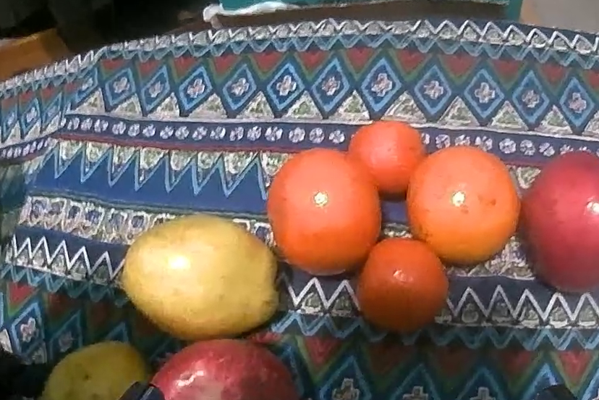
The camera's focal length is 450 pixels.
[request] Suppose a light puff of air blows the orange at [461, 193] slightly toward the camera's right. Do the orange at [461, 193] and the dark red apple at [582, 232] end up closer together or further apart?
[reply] closer together
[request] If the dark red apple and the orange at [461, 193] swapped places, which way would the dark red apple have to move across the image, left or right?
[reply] left
